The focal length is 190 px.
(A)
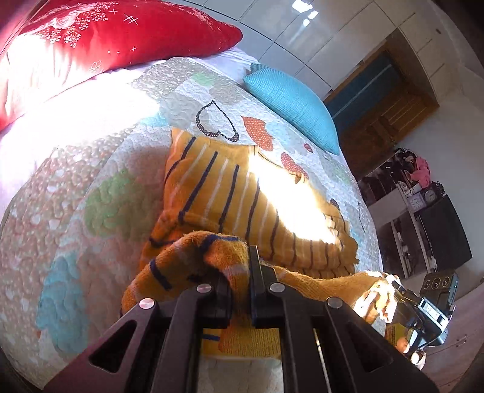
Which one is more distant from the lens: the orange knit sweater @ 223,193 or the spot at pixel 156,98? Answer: spot at pixel 156,98
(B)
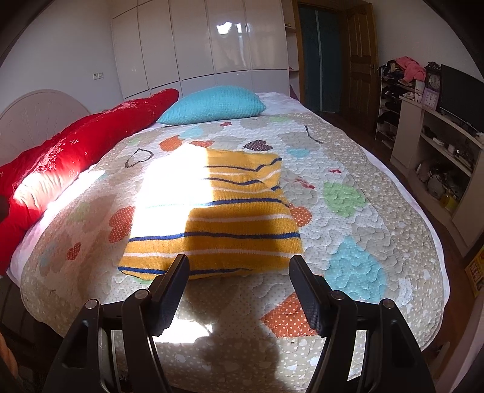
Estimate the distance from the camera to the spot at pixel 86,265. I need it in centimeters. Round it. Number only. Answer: 22
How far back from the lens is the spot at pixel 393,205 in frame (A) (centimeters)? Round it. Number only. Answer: 139
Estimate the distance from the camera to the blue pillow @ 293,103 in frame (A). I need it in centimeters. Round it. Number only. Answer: 52
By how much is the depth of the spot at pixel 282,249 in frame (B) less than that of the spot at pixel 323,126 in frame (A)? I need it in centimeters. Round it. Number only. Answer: 39
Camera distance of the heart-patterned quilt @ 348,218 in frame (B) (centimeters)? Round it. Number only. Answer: 24
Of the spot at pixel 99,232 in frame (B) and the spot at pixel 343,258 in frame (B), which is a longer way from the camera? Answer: spot at pixel 99,232 in frame (B)
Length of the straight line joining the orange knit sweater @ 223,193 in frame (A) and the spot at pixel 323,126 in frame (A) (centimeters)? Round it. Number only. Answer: 53
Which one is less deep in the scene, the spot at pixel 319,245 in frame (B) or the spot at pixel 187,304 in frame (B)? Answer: spot at pixel 187,304 in frame (B)
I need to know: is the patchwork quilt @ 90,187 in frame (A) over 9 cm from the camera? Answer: yes
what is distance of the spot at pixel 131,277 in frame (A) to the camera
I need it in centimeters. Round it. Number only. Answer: 15
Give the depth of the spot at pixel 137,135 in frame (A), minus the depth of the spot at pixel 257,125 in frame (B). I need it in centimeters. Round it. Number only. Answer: -32
